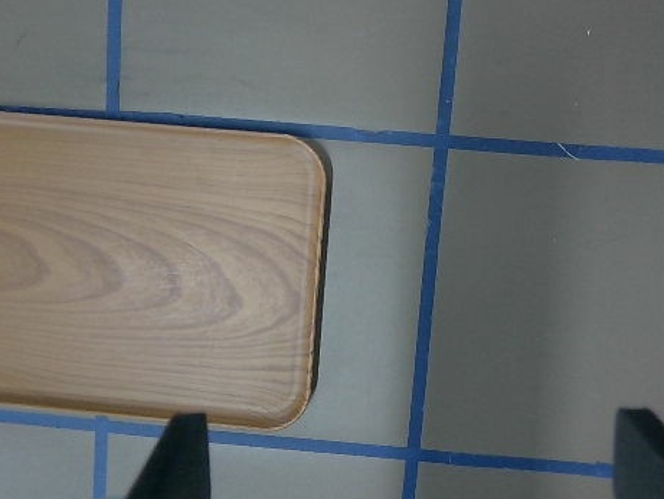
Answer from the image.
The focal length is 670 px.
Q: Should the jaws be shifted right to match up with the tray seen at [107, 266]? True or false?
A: False.
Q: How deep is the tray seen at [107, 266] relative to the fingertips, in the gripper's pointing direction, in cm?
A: Something like 34.0 centimeters.
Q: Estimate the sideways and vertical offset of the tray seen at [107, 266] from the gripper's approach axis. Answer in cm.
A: It's 20.2 centimeters to the left and 4.0 centimeters down in the gripper's frame.
